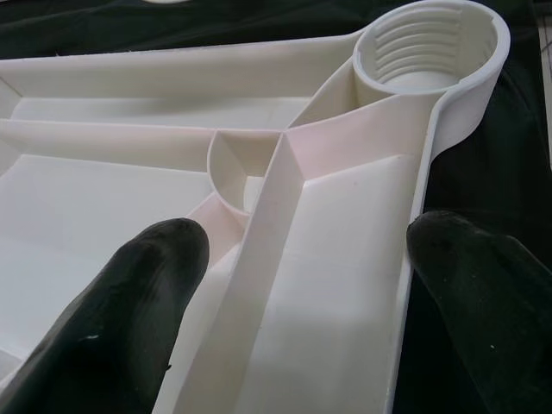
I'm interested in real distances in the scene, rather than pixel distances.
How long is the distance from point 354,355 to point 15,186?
0.238m

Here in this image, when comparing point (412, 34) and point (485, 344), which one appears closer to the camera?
point (485, 344)

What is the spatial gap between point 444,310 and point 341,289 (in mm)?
45

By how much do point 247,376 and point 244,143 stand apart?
0.097 m

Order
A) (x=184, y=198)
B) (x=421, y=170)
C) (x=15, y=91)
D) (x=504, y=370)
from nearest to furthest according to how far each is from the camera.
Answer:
(x=504, y=370), (x=421, y=170), (x=184, y=198), (x=15, y=91)

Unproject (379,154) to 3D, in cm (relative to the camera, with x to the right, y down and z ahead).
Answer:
(4.3, -2.1, 14.8)

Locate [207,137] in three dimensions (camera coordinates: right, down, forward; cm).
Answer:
(-3.4, -3.3, 16.8)

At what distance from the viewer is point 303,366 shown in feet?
0.400

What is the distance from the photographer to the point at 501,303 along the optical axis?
6.6 cm

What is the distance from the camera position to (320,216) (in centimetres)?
14.9

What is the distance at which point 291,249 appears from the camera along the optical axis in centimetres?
14.5

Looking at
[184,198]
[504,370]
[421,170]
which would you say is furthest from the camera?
[184,198]

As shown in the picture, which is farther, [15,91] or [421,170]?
[15,91]

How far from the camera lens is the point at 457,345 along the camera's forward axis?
8.2 cm

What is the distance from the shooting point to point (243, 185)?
16.5 cm

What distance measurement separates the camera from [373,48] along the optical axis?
6.37 inches

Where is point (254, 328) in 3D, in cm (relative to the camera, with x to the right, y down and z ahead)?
(-0.9, 4.5, 12.8)

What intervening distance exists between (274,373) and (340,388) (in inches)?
0.93

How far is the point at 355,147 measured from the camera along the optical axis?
0.147 metres

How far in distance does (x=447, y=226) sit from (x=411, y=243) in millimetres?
15

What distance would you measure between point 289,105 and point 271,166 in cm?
7.1

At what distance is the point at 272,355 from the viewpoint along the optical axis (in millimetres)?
126

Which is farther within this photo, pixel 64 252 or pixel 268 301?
pixel 64 252
